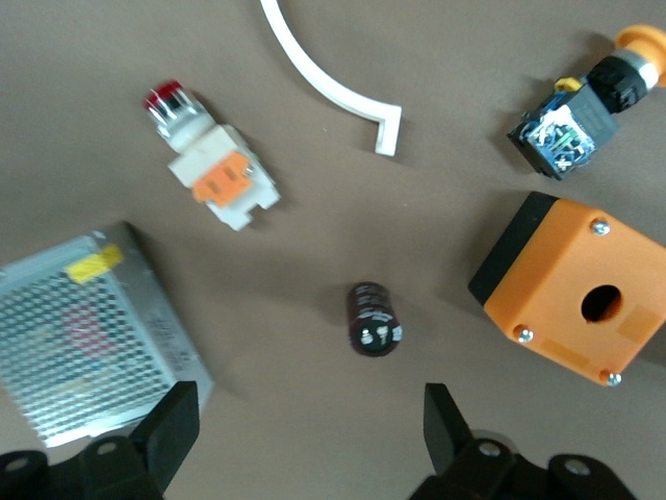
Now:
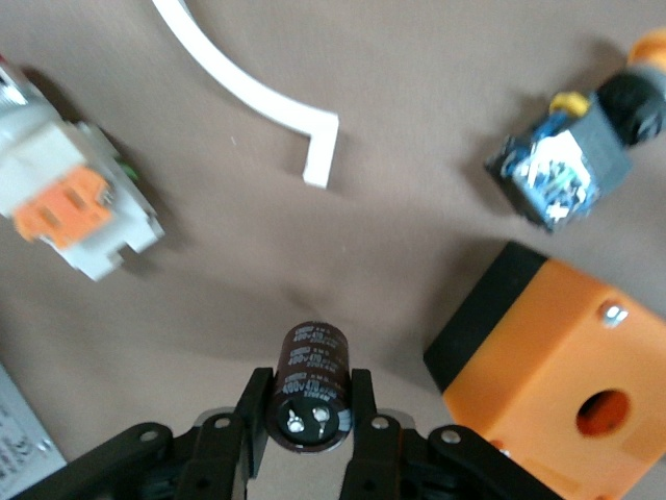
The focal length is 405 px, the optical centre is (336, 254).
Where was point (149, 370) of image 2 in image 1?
[265, 301]
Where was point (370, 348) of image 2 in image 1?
[428, 281]
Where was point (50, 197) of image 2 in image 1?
[215, 173]
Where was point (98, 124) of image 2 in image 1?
[234, 125]
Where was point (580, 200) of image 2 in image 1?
[580, 154]
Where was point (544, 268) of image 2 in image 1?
[555, 205]
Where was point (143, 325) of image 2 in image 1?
[262, 267]
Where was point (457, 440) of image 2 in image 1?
on the gripper
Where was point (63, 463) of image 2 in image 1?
[207, 372]
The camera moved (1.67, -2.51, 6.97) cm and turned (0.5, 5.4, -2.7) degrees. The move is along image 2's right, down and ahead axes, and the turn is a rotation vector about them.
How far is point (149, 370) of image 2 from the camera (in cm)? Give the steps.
In image 1: (265, 301)
Lens distortion: small
With the camera's turn undone = (265, 301) rotated by (-0.5, -5.4, 2.7) degrees = (223, 301)
Disparity in x = 223 - 149 = 74 px
Pixels from centre = 223 - 336 = -113 px
Depth = (focal length × move right - pixels from centre × move ahead) / disparity = (405 × 1.67 - (-113) × 6.97) / 74 = (676.35 - (-787.61)) / 74 = 1463.96 / 74 = 19.8 cm
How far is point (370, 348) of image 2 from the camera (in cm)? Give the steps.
In image 1: (428, 281)
Lens distortion: small
With the camera's turn undone = (428, 281) rotated by (-0.5, -5.4, 2.7) degrees = (387, 287)
Disparity in y = 287 - 348 = -61 px
Pixels from centre = 287 - 254 = 33 px
Depth = (focal length × move down - pixels from centre × move ahead) / disparity = (405 × (-2.51) - 33 × 6.97) / (-61) = (-1016.55 - 230.01) / (-61) = -1246.56 / (-61) = 20.4 cm
